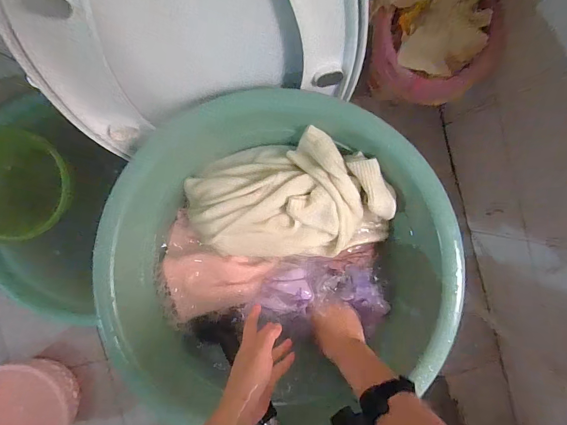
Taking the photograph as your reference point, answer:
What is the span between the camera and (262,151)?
51.7 cm

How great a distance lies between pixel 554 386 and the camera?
82.5 centimetres

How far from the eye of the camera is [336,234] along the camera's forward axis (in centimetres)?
47.3

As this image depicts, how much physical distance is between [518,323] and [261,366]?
88.3 centimetres

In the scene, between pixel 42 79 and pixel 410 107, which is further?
pixel 410 107

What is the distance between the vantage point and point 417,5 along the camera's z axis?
65.9cm

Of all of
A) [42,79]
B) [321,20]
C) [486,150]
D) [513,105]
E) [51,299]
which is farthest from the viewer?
[51,299]

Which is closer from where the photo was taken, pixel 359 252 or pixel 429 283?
pixel 429 283

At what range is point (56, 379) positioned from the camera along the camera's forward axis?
1014 mm

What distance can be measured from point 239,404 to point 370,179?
0.324 meters

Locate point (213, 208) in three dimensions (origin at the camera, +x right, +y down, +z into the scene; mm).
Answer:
(-105, -6, 487)

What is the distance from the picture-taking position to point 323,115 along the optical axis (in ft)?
1.595

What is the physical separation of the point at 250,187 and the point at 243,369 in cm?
24.1

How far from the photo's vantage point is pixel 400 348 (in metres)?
0.488

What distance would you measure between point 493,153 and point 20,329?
144.2cm

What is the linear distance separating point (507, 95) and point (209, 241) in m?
0.721

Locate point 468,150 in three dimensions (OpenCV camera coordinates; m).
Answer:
(0.509, -0.170, 0.886)

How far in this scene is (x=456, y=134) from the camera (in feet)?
2.962

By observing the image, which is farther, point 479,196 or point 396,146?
point 479,196

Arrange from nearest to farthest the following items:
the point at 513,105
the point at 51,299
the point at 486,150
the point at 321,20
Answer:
1. the point at 321,20
2. the point at 513,105
3. the point at 486,150
4. the point at 51,299

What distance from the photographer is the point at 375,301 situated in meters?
0.514

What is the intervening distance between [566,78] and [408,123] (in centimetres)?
48.2

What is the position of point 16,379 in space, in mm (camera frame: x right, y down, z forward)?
(-810, 508, 976)
